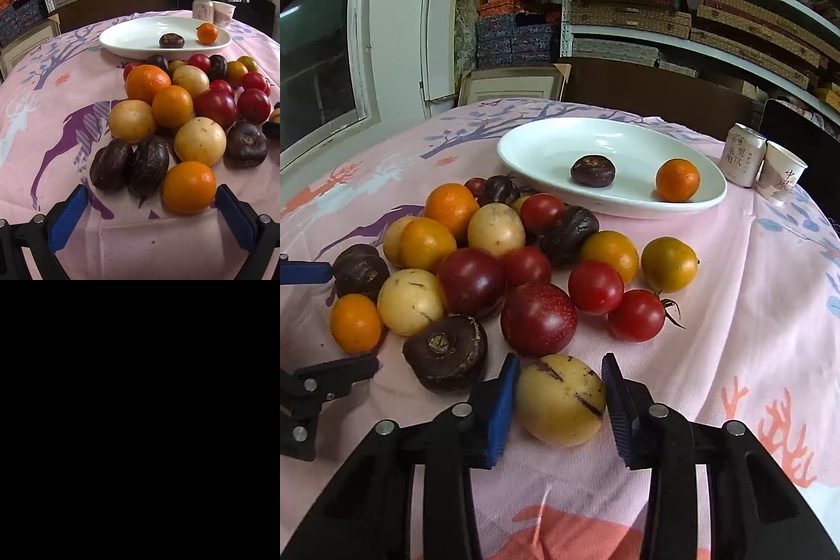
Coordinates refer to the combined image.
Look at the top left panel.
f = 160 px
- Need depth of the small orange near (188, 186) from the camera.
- About 0.088 meters
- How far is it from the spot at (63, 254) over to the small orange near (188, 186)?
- About 0.117 meters
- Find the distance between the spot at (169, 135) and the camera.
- About 0.143 meters
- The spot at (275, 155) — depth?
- About 0.113 meters
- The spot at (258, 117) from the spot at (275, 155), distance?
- About 0.043 meters
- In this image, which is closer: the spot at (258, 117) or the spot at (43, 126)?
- The spot at (258, 117)
